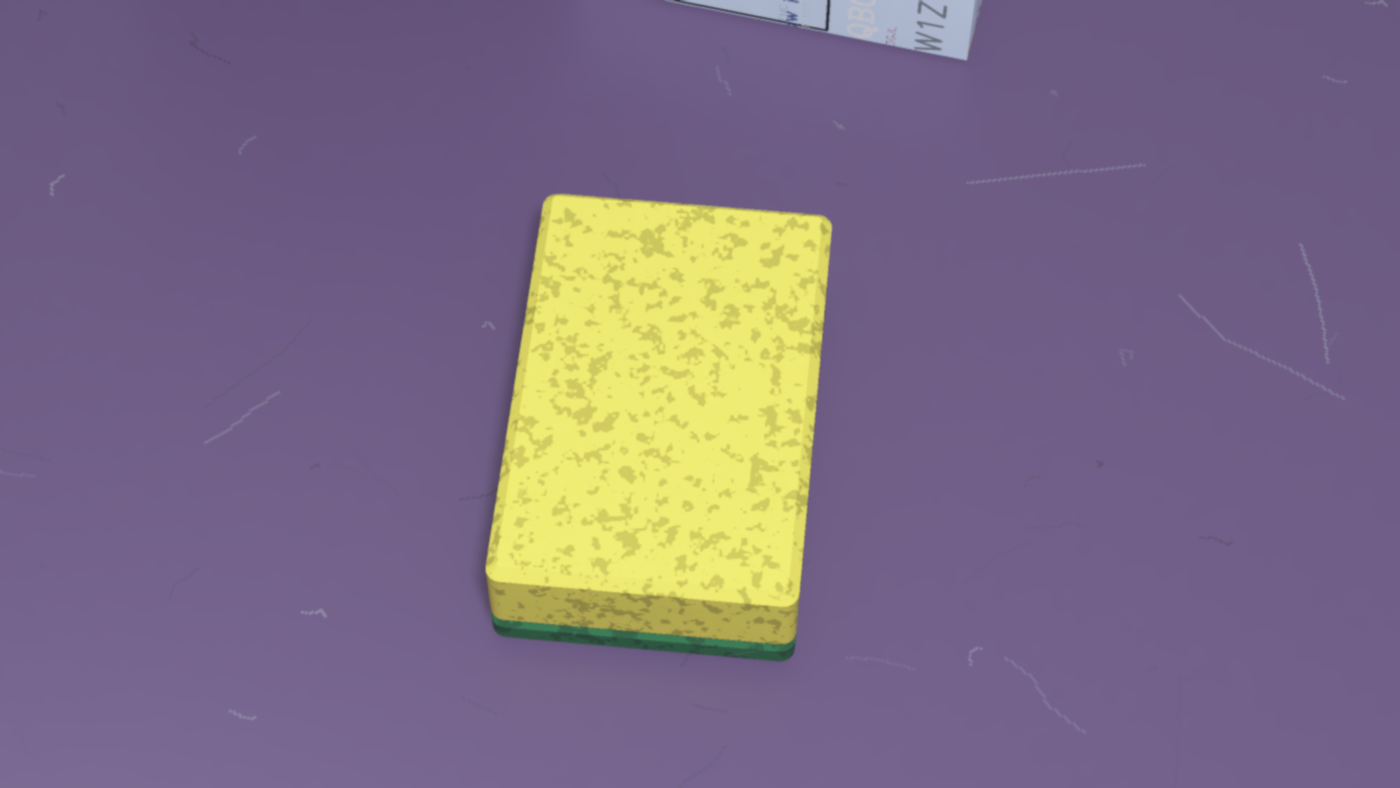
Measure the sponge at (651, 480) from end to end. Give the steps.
Physical size: about 9.0 cm
Endpoints: (636, 648), (676, 203)
Apparent size = sqrt((676 - 636)^2 + (648 - 203)^2) = 447 px
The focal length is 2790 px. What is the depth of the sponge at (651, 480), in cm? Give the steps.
Distance from the camera = focal length * physical size / apparent size = 2790 * 9.0 / 447 = 56.2 cm
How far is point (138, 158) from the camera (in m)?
0.586
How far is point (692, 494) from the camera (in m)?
0.514
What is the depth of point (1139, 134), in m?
0.591
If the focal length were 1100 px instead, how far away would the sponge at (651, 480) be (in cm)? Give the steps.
Distance from the camera = focal length * physical size / apparent size = 1100 * 9.0 / 447 = 22.1 cm
